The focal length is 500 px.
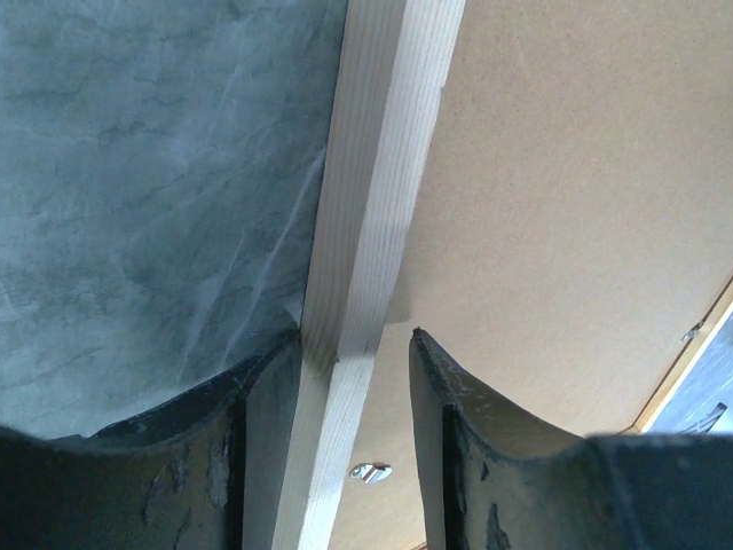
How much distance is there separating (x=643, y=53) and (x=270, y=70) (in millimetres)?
131

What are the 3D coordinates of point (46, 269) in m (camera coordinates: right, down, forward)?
(-0.066, -0.001, 0.102)

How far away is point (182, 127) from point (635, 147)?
6.79 inches

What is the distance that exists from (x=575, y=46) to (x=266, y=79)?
0.096m

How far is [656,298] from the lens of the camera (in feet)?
0.975

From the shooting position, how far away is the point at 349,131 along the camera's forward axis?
0.117 m

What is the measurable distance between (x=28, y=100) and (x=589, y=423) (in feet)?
1.240

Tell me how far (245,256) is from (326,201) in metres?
0.025

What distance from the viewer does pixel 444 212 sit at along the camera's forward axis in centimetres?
15.3

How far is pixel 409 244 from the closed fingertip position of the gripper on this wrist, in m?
0.033

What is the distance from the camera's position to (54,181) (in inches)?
3.70

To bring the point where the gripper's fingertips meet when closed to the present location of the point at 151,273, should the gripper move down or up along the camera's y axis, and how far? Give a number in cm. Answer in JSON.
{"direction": "up", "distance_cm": 1.9}

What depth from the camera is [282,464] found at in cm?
12.2

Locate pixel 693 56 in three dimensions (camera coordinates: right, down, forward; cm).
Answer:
(12.2, -8.1, 18.1)

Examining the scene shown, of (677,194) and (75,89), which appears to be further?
(677,194)

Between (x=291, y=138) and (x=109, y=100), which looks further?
(x=291, y=138)

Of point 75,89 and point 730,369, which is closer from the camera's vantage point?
point 75,89

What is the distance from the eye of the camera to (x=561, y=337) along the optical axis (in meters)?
0.252

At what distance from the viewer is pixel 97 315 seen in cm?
11.3

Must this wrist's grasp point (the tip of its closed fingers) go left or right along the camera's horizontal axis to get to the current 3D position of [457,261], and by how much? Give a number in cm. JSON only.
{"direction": "right", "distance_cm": 3.6}

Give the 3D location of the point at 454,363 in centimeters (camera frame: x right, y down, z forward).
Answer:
(2.0, 2.0, 11.2)

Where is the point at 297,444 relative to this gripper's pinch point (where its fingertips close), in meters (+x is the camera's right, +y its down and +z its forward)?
(-0.019, 0.039, 0.018)

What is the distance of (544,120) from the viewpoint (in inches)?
6.18

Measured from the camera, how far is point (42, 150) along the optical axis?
9.0 centimetres

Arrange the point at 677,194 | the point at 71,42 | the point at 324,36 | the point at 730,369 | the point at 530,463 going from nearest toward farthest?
the point at 530,463
the point at 71,42
the point at 324,36
the point at 677,194
the point at 730,369

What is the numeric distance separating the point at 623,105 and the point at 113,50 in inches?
6.47

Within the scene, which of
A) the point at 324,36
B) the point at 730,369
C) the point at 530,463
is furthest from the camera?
the point at 730,369
